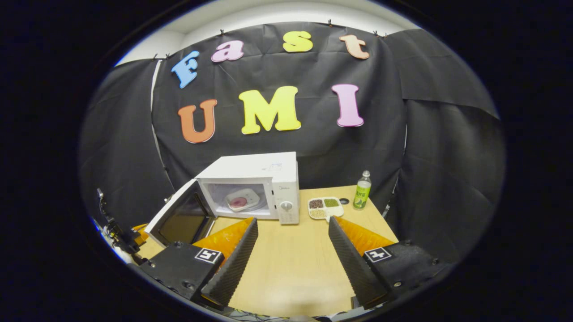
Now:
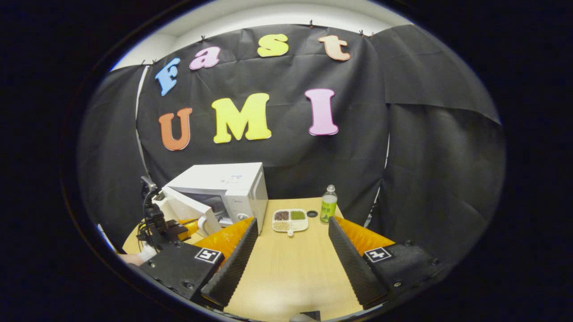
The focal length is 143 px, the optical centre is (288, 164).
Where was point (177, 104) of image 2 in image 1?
[200, 96]
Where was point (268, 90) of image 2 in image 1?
[296, 84]
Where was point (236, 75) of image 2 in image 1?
[262, 68]
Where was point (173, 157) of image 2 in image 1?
[195, 150]
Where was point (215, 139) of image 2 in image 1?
[244, 130]
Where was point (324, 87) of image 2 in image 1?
[349, 83]
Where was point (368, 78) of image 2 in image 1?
[386, 75]
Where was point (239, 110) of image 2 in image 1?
[268, 102]
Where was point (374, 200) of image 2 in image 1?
[392, 190]
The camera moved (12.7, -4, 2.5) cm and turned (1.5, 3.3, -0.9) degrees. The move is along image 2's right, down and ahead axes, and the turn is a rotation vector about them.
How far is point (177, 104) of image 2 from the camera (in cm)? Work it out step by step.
Match in image 1: (200, 96)
Lens distortion: too large to triangulate
Depth by eye ≈ 64.6 cm
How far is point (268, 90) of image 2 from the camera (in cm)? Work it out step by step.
Match in image 1: (296, 84)
Lens distortion: too large to triangulate
Depth by eye ≈ 69.6 cm
